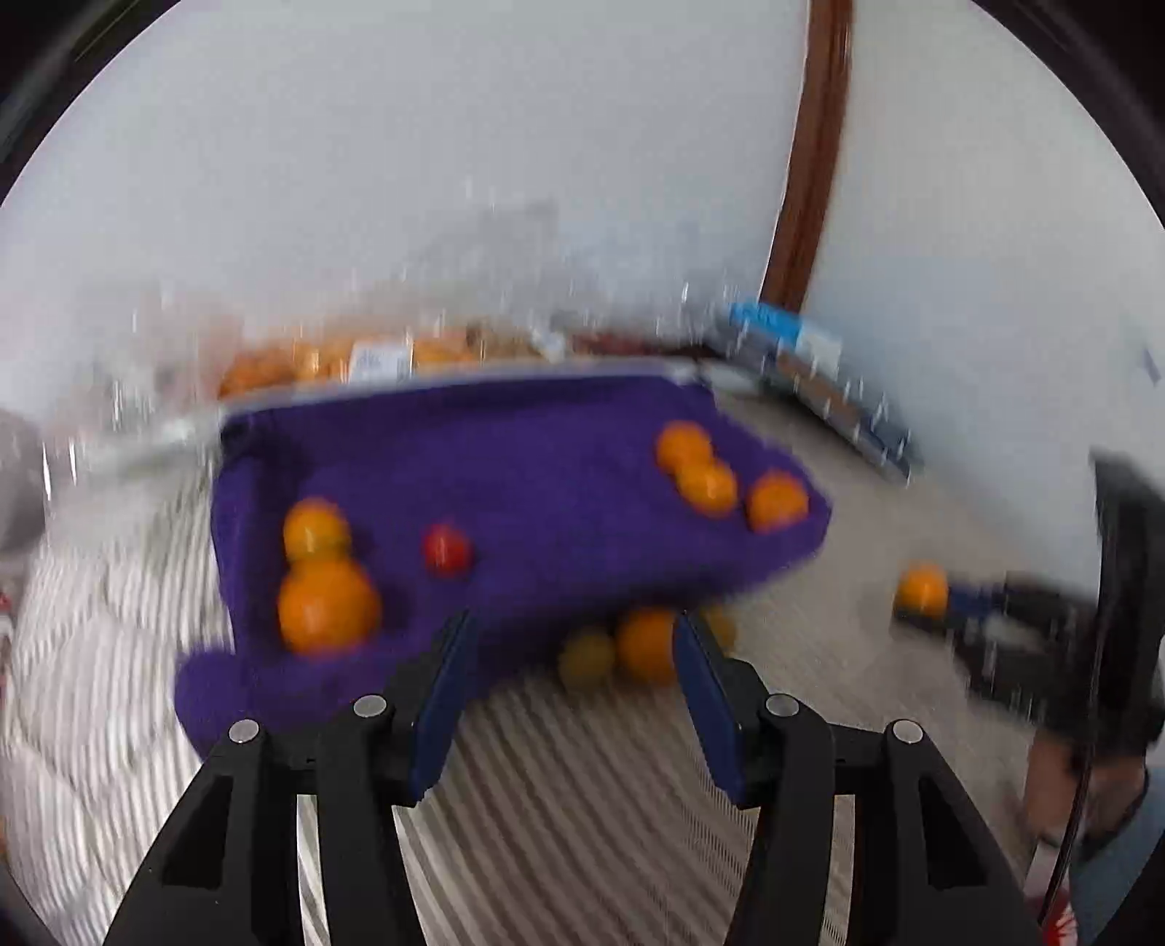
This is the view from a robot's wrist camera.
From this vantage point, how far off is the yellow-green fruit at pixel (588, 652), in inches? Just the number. 6.8
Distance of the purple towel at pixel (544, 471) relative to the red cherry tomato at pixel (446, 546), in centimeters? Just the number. 10.3
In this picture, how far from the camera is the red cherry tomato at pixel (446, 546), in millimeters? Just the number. 201
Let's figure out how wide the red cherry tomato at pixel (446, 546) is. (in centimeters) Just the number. 2.2
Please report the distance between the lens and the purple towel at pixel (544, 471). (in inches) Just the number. 11.3
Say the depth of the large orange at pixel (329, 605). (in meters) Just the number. 0.143
